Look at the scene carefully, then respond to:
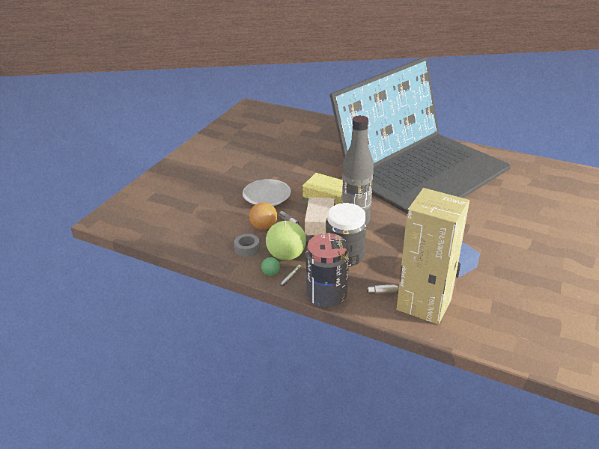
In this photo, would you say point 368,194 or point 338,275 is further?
point 368,194

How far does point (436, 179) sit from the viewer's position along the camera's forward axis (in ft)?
4.407

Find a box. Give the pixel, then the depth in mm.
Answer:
[431,254], 923 mm

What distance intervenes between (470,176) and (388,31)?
3069mm

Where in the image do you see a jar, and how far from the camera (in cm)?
(349,229), 106.5 cm

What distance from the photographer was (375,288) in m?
1.051

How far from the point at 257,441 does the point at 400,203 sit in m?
0.918

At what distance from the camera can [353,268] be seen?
3.667 feet

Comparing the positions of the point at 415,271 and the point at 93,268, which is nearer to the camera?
the point at 415,271

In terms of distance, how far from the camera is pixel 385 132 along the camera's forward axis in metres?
1.403

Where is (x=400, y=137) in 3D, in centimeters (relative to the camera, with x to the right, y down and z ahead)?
(24.4, -21.2, 143.5)

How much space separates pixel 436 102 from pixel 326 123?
7.355 ft

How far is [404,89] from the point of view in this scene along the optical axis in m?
1.421

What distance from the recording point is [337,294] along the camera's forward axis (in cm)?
101.4

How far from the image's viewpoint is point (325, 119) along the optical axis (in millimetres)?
1629

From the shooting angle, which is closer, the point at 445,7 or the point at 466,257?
the point at 466,257

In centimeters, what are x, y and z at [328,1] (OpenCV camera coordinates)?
(19.5, -150.9, 399.6)

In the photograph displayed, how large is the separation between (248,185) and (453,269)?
21.08 inches

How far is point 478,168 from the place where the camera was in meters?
1.383
